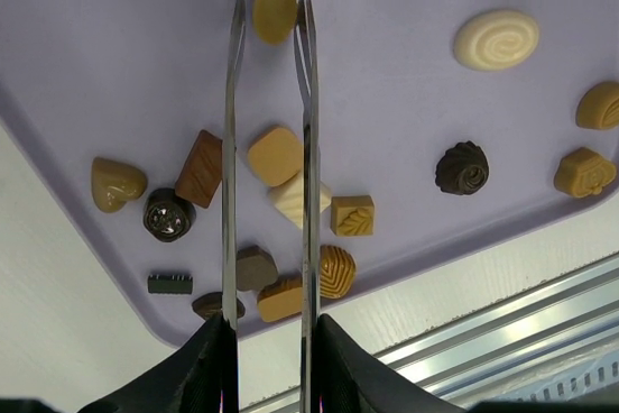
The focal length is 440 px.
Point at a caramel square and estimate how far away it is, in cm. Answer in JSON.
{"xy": [275, 155], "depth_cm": 22.5}
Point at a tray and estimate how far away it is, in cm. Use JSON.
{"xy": [89, 77], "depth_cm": 20.8}
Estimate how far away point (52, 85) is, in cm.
20.8
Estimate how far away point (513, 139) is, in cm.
24.3
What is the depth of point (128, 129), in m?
0.222
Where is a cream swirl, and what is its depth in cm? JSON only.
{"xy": [496, 39], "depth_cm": 20.5}
